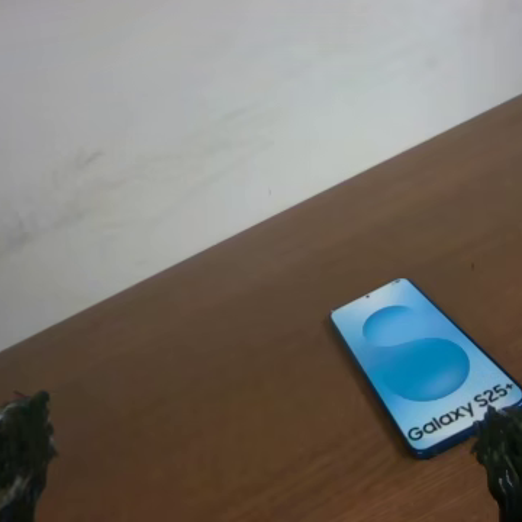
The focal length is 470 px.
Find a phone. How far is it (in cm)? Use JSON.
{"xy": [437, 377], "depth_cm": 30.4}
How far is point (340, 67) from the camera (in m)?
0.591
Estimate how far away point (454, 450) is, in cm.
26.6
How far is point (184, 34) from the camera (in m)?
0.534
